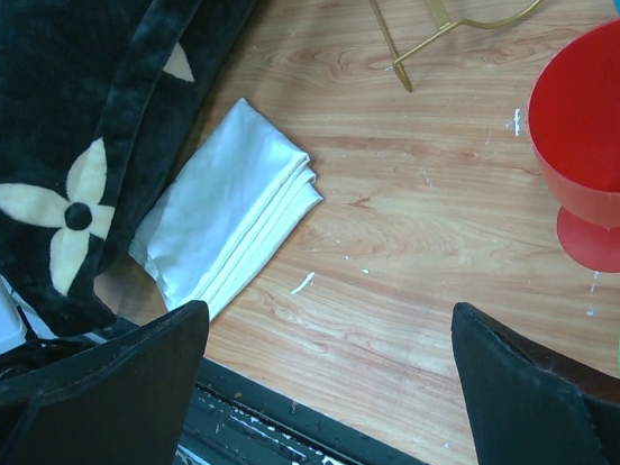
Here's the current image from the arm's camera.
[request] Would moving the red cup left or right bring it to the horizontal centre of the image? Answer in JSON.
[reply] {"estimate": "left"}
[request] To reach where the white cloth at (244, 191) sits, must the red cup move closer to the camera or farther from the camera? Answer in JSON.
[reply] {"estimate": "farther"}
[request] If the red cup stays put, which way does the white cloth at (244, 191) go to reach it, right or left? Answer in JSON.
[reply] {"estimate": "right"}
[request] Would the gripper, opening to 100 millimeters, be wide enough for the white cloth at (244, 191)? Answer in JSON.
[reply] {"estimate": false}
